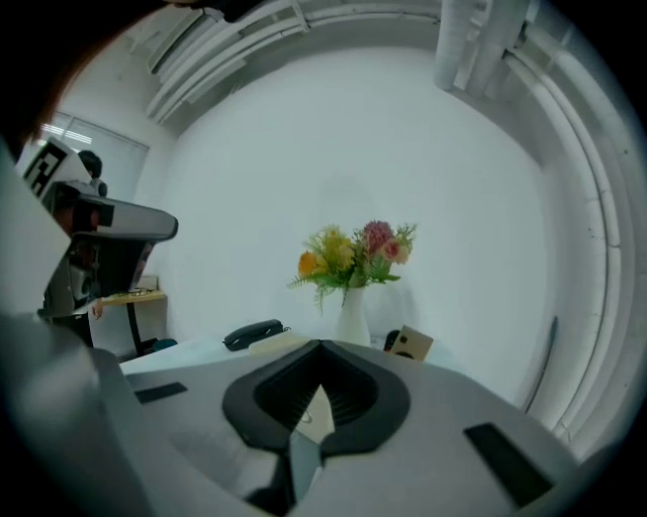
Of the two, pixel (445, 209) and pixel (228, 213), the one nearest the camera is pixel (445, 209).
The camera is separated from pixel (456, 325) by 41 centimeters.
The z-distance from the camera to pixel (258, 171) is 68 centimeters.
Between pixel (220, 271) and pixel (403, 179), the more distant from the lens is pixel (220, 271).
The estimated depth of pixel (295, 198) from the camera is 61 centimeters.
